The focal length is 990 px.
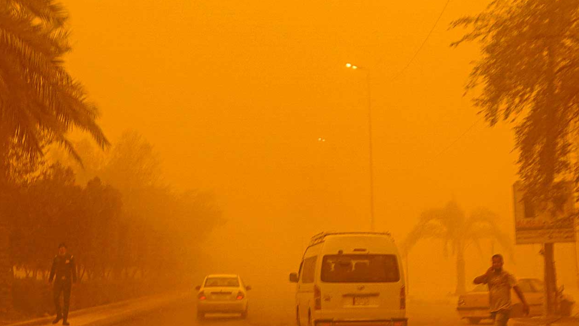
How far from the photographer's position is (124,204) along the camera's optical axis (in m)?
64.3

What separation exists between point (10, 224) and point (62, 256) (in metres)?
4.92

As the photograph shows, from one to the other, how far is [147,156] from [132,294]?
2008 cm

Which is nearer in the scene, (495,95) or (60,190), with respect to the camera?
(495,95)

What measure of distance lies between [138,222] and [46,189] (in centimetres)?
2499

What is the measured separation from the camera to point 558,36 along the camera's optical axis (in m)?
20.7

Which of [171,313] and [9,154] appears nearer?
[9,154]

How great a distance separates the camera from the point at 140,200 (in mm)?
68353

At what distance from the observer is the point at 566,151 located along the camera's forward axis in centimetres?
2168

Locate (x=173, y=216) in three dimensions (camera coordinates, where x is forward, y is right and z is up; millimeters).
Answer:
(79439, -9223, -4213)

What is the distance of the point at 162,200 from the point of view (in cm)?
7391

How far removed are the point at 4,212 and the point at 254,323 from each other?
803cm

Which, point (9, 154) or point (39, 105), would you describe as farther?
point (9, 154)

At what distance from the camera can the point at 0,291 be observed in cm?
2740

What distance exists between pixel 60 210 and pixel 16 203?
4041mm

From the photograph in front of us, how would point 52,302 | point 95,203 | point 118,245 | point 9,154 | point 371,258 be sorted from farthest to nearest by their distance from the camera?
point 118,245, point 95,203, point 52,302, point 9,154, point 371,258

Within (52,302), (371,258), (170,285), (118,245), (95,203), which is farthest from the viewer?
(170,285)

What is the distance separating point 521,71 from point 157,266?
47.9 meters

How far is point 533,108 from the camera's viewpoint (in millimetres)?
21533

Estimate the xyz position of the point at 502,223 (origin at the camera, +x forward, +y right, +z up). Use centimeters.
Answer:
(6344, 1360, -389)

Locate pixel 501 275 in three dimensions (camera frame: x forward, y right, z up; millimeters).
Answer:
(15776, 3365, -1791)

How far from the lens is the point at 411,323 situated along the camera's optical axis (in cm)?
2858

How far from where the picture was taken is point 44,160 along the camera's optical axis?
1158 inches
